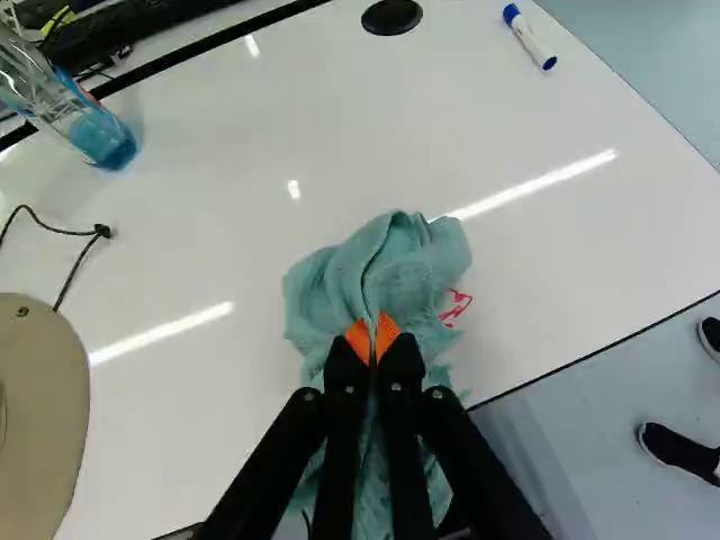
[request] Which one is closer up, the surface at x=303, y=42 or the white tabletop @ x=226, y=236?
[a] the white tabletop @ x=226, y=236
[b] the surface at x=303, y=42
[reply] [a]
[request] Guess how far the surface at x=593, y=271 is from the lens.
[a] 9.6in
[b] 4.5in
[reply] [a]
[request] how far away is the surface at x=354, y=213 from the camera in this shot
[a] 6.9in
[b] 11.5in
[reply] [b]
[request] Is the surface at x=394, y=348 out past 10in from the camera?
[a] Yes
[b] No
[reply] [b]
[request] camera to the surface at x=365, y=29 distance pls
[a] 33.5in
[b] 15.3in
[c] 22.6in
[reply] [b]
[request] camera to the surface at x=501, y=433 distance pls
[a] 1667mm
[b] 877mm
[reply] [b]
